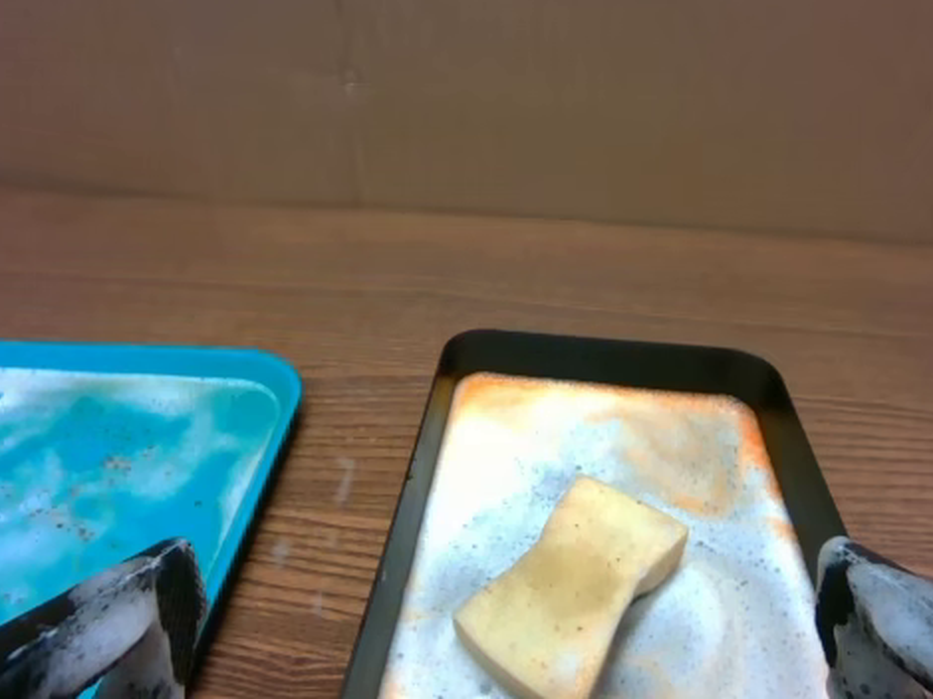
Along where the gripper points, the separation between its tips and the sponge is 0.096 m.
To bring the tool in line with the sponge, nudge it right.
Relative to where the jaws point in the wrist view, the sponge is 0.119 m down.
